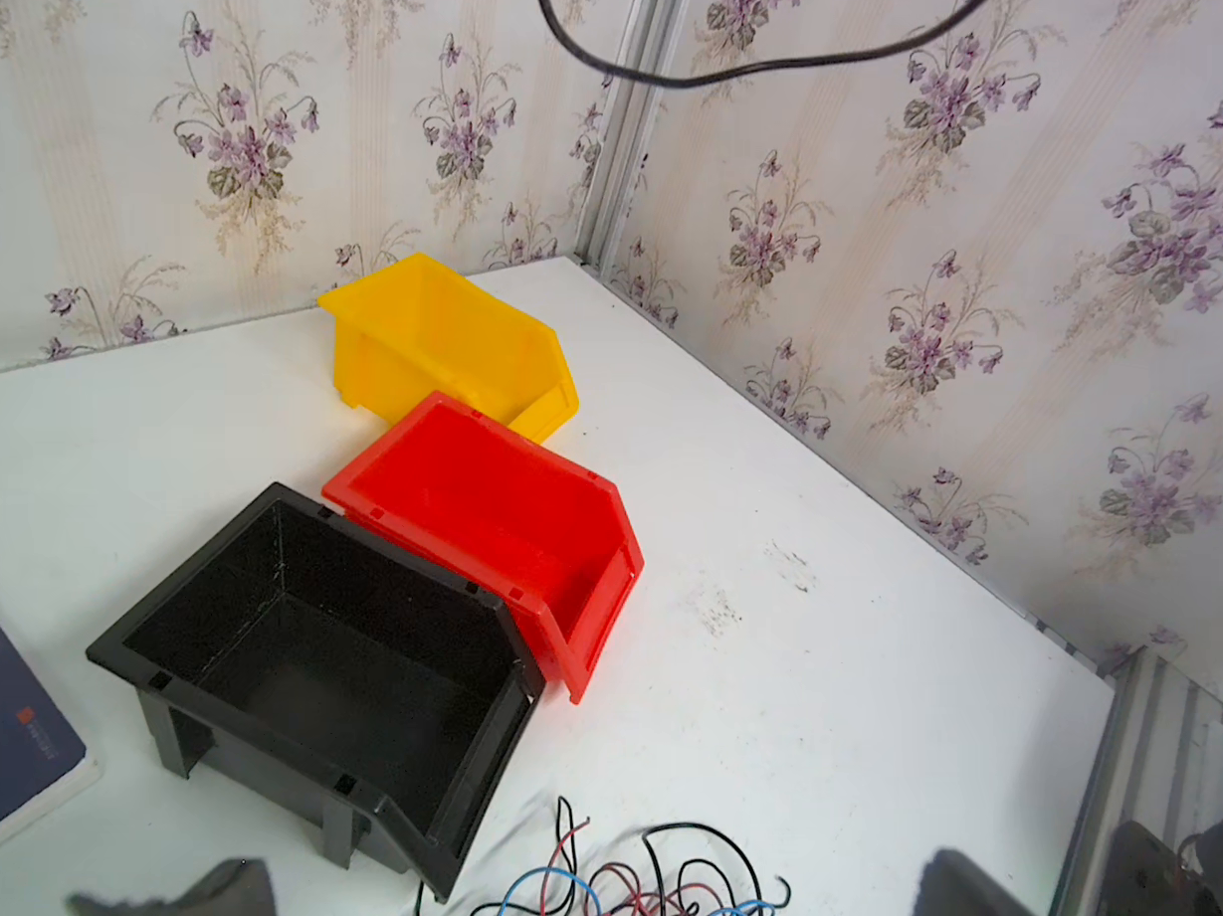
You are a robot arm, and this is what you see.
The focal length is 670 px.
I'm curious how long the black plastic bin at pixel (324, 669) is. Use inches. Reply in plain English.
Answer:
Roughly 7.2 inches at its longest.
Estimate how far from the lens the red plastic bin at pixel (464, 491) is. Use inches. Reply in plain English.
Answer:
Depth: 19.0 inches.
